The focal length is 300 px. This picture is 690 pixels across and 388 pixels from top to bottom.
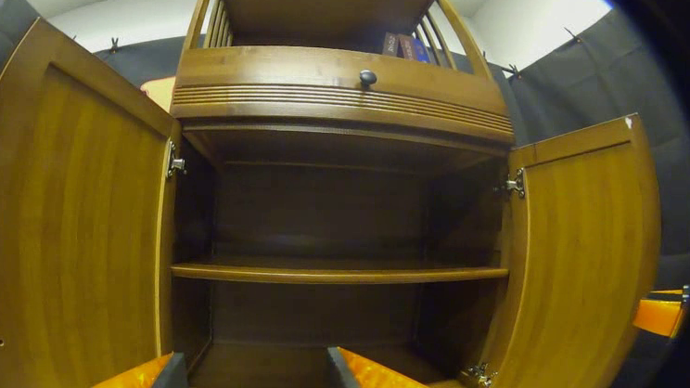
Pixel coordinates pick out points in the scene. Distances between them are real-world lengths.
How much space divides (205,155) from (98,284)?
39.5 cm

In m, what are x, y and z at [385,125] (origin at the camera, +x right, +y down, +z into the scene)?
(0.065, -0.114, 0.435)

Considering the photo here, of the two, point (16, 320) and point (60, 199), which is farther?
point (60, 199)

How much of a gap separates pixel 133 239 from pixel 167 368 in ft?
0.693

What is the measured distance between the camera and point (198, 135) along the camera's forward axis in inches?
16.25

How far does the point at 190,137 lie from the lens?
41.0cm

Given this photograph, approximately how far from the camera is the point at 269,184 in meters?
0.722

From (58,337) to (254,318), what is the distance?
1.987 ft

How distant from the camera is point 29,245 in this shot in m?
0.107

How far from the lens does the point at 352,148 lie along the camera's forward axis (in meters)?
0.523

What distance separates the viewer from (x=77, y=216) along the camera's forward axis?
0.537 ft

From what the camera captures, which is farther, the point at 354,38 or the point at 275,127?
the point at 354,38

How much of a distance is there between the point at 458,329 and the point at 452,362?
0.087 meters

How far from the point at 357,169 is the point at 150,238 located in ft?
1.832

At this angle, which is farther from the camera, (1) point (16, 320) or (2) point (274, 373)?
(2) point (274, 373)

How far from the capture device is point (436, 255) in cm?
71.9

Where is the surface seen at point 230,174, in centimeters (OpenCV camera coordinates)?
(-28.4, -6.1, 70.3)

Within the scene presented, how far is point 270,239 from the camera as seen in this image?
71.2cm

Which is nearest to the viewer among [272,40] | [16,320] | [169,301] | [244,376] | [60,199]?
[16,320]

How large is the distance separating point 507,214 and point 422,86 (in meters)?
0.279

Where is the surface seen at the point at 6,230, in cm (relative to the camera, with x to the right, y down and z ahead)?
(-19.8, 1.9, 8.8)

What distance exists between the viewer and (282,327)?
0.687m

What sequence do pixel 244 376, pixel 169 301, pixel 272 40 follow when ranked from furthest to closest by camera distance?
pixel 272 40, pixel 244 376, pixel 169 301
